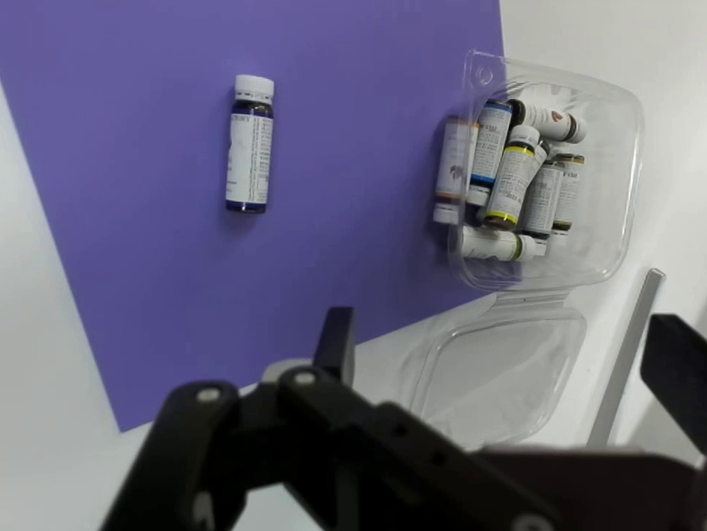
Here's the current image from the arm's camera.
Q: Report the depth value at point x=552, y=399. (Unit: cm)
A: 51.6 cm
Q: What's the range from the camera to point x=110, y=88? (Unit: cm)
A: 30.2 cm
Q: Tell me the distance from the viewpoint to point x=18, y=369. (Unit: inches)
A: 12.2 in
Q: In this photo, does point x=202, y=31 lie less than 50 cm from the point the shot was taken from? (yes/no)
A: yes
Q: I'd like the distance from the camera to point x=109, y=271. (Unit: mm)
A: 320 mm
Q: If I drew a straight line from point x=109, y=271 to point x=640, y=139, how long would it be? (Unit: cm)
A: 46.6 cm
